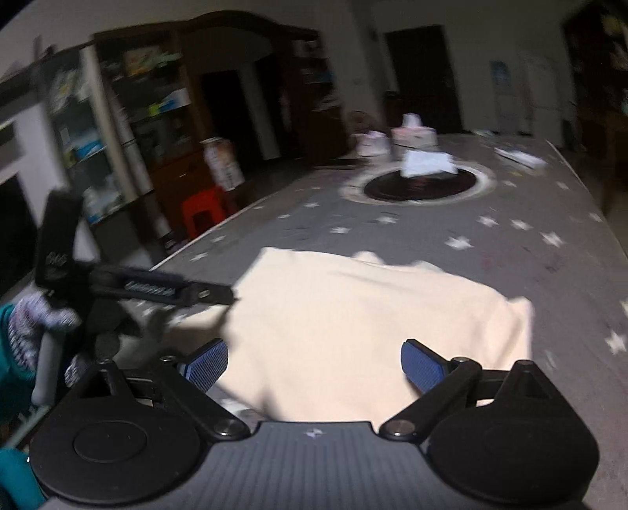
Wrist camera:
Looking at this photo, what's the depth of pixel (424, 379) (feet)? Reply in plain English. I'd estimate 0.4 feet.
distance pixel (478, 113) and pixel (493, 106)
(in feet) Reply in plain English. 1.0 feet
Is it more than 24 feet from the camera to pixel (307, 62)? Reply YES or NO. NO.
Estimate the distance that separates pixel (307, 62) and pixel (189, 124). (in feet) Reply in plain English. Approximately 7.2 feet.
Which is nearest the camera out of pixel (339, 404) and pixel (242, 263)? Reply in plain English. The nearer one is pixel (339, 404).
